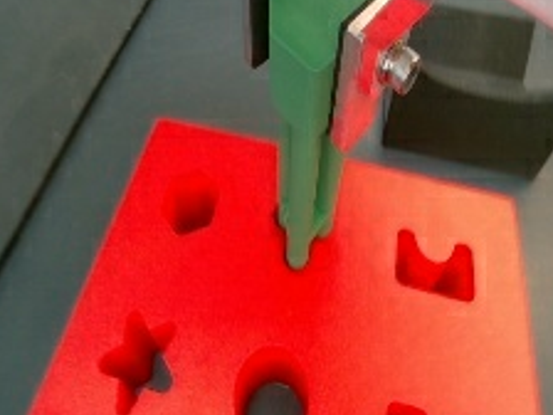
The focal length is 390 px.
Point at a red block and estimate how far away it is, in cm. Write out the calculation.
Pixel: (398, 359)
Edge pixels: (82, 297), (524, 297)
Span in the image = 524 - 82 = 442 px
Real span ~ 23.1 cm
Distance from the camera = focal length * real span / span in the image = 390 * 23.1 / 442 = 20.4 cm
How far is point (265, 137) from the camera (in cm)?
31.5
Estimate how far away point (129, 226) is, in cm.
22.1
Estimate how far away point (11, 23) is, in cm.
28.1
